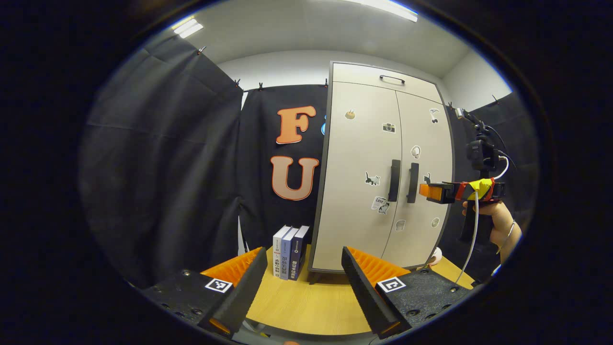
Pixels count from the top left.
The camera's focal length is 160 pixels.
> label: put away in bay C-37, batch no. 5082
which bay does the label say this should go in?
bay C-37
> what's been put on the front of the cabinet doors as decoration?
there are small stickers scattered over the doors.
> What's the depth to the spot at pixel (x=249, y=173)? Answer in m. Answer in JSON.
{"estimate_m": 1.074}
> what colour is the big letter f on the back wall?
orange
> the spot at pixel (x=323, y=156) further from lens than the spot at pixel (x=229, y=243)
Answer in JSON.
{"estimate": false}
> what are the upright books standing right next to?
they're standing next to the tall cabinet, on its left side.
